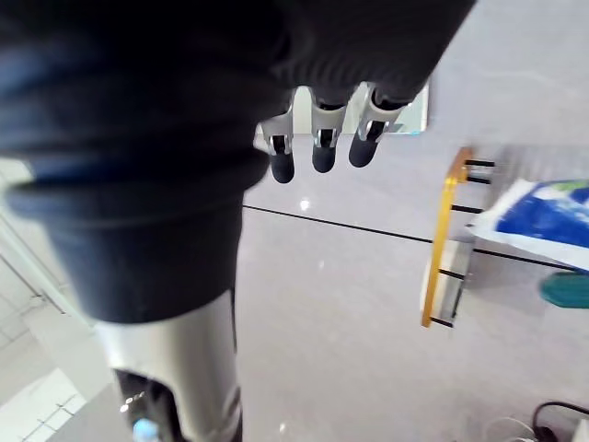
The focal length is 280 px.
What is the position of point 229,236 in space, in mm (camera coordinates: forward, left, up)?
(69, 14, -2)

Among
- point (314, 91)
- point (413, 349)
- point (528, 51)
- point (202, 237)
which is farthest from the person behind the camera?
point (413, 349)

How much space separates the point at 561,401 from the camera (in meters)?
0.545

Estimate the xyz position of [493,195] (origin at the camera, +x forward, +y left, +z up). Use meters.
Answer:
(0.426, -0.316, 0.052)

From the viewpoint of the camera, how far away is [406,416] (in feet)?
2.956

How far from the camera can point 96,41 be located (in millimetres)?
38

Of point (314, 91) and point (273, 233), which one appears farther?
point (273, 233)

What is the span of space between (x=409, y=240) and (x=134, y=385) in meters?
0.558

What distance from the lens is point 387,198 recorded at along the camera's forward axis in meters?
0.531

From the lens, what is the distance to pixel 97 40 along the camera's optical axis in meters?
0.038

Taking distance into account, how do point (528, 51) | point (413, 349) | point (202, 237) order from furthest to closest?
point (413, 349) > point (528, 51) > point (202, 237)

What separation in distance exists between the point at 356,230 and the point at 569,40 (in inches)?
16.28

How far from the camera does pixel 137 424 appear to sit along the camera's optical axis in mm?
81

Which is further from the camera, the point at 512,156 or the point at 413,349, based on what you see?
the point at 413,349

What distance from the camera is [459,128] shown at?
1.332 ft

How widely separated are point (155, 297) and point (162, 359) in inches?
0.75

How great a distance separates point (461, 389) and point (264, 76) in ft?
2.915

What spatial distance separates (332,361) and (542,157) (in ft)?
2.790

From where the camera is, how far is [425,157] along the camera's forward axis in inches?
17.88

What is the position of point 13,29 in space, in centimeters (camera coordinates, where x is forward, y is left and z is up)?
(3.6, 3.7, 2.7)

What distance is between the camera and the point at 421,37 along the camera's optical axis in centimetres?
6.5

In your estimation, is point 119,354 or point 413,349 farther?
point 413,349

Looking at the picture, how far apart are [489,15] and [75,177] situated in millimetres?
465
